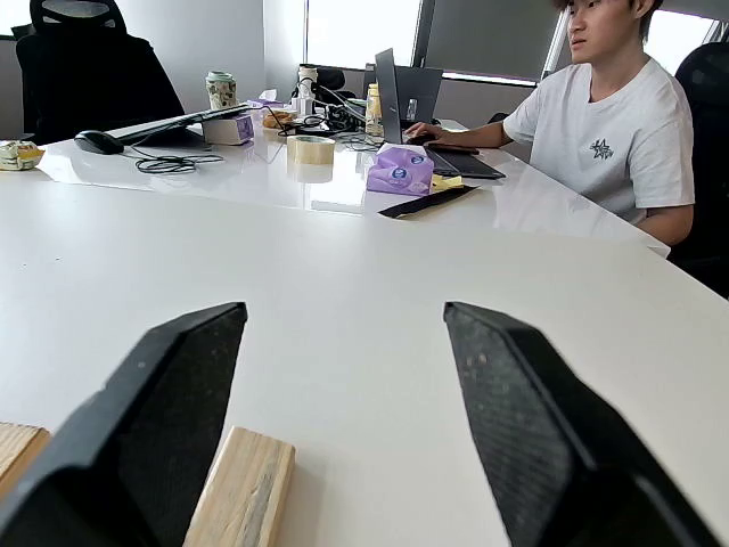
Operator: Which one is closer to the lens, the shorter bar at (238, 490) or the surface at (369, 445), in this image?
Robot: The shorter bar at (238, 490).
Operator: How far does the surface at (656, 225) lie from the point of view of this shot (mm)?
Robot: Approximately 715 mm.
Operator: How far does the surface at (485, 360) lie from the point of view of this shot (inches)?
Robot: Approximately 3.0 in.
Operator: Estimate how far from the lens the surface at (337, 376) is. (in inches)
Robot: Approximately 9.0 in.
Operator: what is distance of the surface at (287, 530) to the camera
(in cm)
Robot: Approximately 15.0 cm.
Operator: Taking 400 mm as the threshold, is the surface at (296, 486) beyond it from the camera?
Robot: No.
